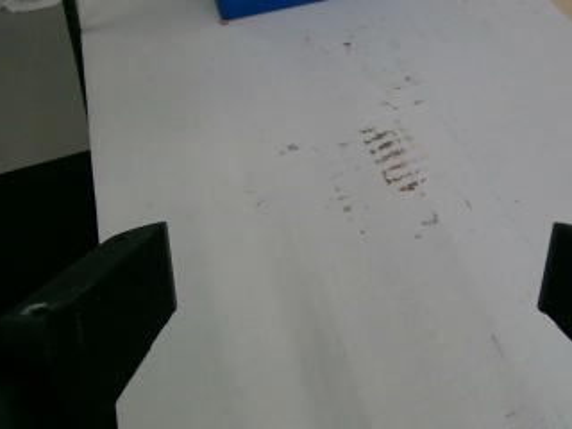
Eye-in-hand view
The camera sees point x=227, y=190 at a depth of 12.5 inches.
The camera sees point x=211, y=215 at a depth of 12.1 inches.
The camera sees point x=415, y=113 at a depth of 13.5 inches.
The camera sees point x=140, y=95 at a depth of 14.9 inches.
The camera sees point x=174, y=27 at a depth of 16.7 inches.
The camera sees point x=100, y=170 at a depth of 13.3 inches.
